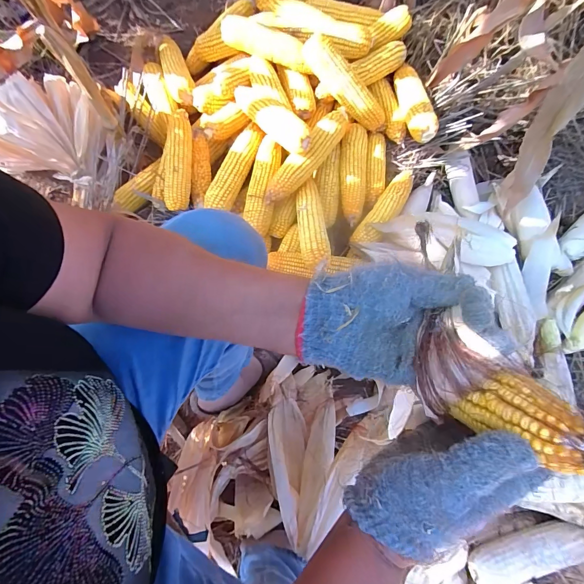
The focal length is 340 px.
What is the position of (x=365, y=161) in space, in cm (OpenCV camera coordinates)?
(16.2, -28.9, 74.3)

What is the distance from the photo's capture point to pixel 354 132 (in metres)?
0.748

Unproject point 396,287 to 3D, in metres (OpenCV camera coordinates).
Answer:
(0.076, -0.003, 0.245)

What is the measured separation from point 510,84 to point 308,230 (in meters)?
0.627

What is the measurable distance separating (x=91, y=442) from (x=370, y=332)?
0.738 ft

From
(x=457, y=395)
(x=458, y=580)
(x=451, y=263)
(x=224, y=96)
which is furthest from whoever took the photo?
(x=224, y=96)

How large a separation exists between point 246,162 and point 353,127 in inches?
10.08

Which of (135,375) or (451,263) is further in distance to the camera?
(135,375)

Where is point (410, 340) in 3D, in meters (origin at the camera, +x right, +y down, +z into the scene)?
(0.091, 0.038, 0.259)

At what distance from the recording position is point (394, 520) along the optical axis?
0.733ft

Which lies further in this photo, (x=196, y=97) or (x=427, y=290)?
(x=196, y=97)

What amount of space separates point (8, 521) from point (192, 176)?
2.190 feet

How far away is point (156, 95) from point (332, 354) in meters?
0.821

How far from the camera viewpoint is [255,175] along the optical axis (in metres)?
0.694

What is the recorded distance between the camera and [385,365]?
10.05 inches

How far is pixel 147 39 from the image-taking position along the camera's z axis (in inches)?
32.78

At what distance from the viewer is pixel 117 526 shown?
0.778 feet

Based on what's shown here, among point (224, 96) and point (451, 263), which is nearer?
point (451, 263)

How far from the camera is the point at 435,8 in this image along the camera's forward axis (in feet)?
2.558

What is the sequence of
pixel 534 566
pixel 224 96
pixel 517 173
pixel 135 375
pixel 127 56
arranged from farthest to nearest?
1. pixel 127 56
2. pixel 224 96
3. pixel 517 173
4. pixel 534 566
5. pixel 135 375

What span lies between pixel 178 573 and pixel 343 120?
785mm

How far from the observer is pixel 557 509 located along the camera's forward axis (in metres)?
0.555

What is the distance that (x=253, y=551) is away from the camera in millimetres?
534
